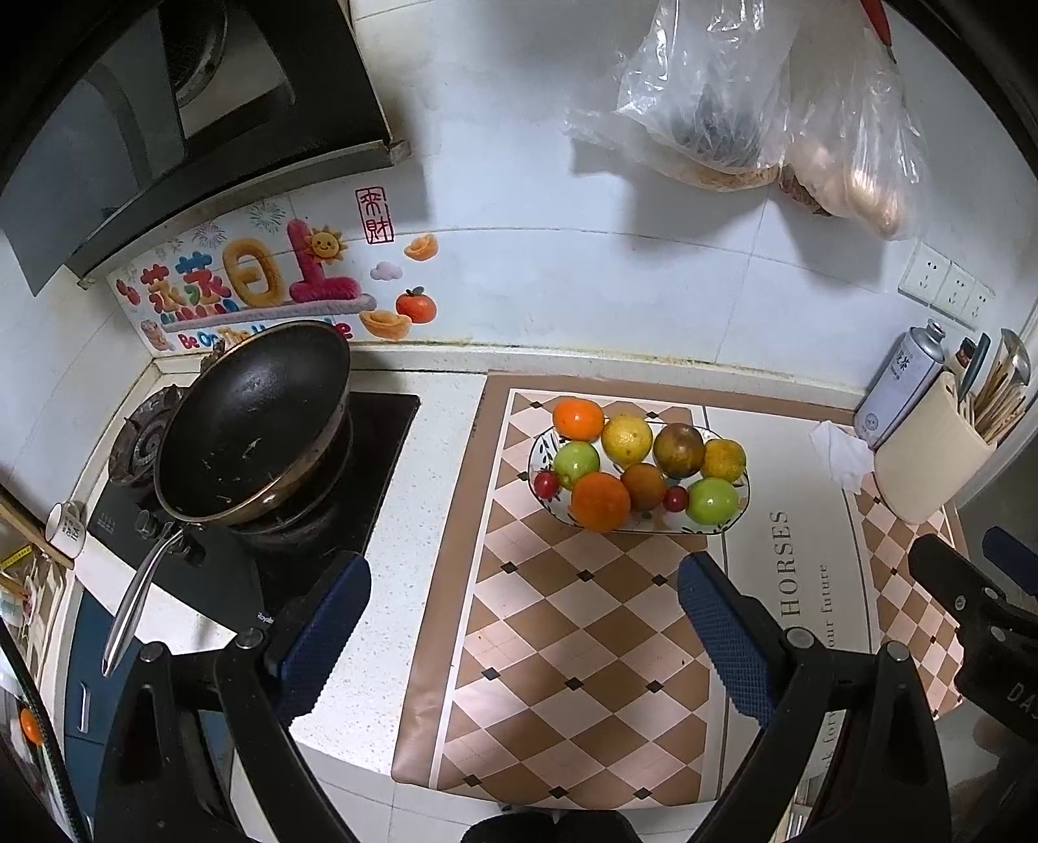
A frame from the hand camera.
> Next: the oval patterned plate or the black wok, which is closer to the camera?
The oval patterned plate
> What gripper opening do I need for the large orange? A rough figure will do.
6 centimeters
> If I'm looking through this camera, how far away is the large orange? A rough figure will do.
38 centimeters
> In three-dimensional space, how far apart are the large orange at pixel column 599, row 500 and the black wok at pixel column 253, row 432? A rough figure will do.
46 centimeters
